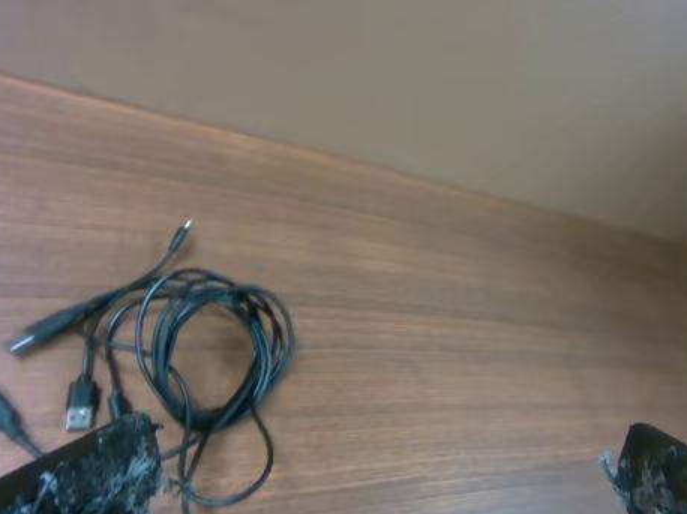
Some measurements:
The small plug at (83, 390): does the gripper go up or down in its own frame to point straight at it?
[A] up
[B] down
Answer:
B
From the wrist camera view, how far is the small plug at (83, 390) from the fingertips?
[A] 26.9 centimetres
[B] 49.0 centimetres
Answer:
A
